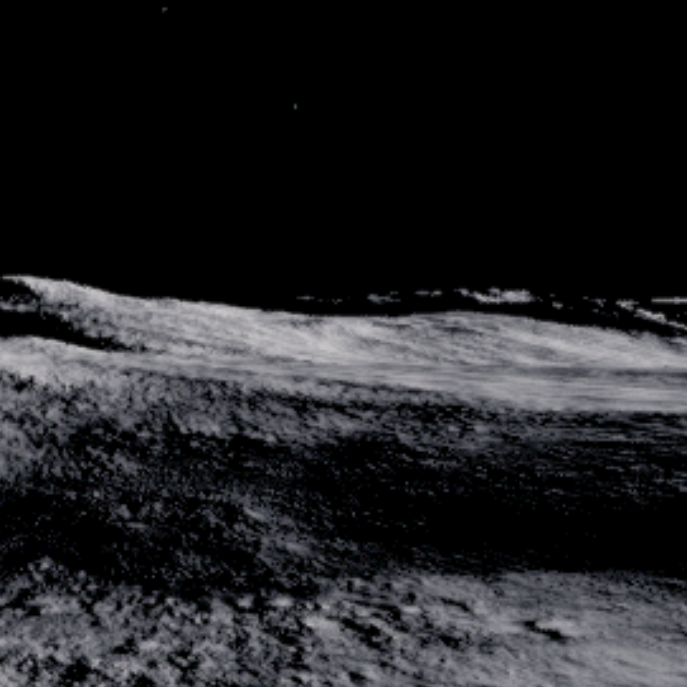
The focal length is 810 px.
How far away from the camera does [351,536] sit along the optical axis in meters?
38.1

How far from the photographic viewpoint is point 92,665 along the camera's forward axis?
2081 centimetres

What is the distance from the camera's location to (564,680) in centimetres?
1847

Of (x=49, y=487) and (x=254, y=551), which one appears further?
(x=49, y=487)

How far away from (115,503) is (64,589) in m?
14.7

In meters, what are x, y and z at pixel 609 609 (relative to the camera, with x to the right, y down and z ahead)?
(7.30, 7.84, 25.33)

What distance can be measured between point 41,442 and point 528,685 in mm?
49379

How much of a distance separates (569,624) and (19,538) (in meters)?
27.1

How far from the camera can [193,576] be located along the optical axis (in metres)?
32.4

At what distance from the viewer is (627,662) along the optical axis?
19706 mm

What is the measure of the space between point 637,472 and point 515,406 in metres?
33.6

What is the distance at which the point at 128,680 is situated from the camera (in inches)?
761

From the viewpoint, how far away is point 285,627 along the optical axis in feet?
81.4

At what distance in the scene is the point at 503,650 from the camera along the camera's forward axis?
21396 millimetres

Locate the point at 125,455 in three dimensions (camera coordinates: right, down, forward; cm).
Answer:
(-1619, 837, 5707)

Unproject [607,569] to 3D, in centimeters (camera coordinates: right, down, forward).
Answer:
(873, 806, 3067)

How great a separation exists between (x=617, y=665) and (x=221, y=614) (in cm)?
1250

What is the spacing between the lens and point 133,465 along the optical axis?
178 ft

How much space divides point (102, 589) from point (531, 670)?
17.9m
